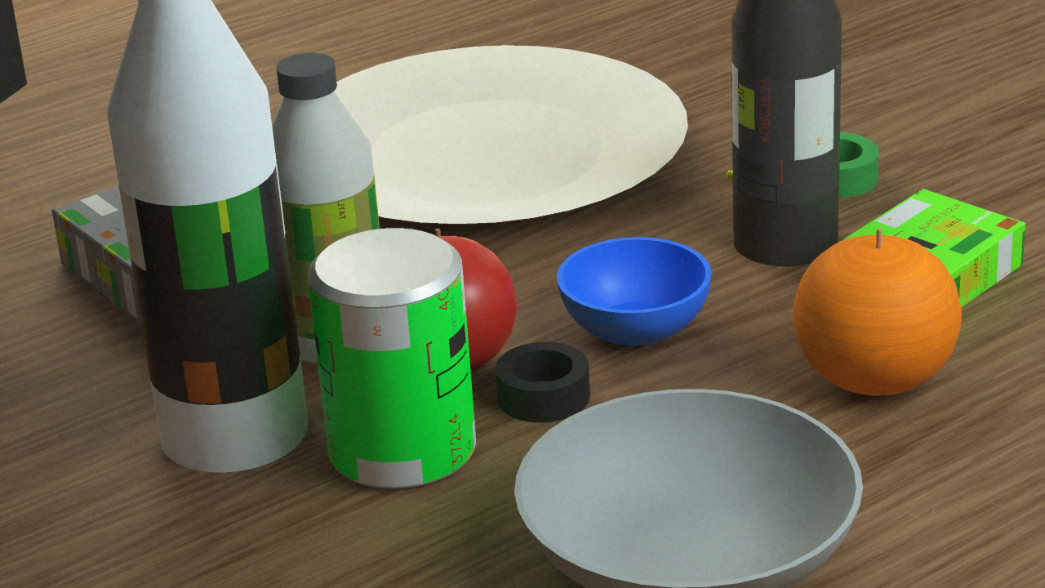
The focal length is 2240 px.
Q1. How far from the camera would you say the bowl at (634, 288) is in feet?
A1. around 4.1 feet

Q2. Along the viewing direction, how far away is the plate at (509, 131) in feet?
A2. around 4.7 feet

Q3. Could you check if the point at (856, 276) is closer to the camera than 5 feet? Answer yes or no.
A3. yes

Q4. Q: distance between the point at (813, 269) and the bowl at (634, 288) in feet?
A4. around 0.4 feet

